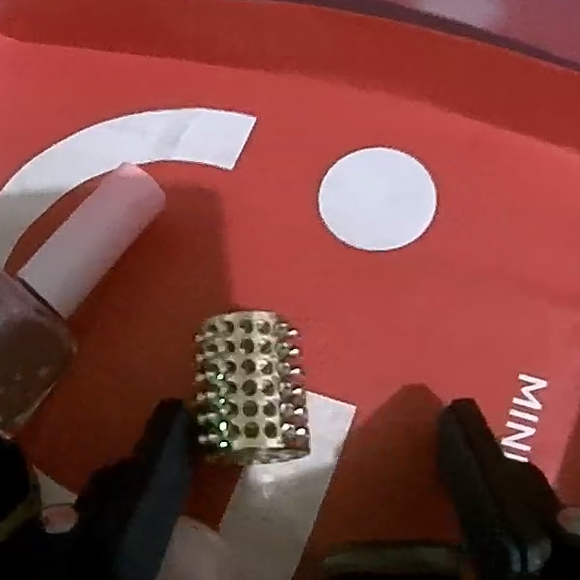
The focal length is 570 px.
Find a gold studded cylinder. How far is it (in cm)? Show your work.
Pixel: (249, 376)
Edges: (243, 311), (255, 462)
Size in the image = √((255 − 243)² + (462 − 311)²) = 151 px
True size ≈ 3.3 cm
Depth = focal length × true size / size in the image = 570 × 3.3 / 151 = 12.5 cm
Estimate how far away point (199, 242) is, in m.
0.153
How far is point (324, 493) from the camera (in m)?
0.125
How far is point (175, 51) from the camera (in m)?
0.175
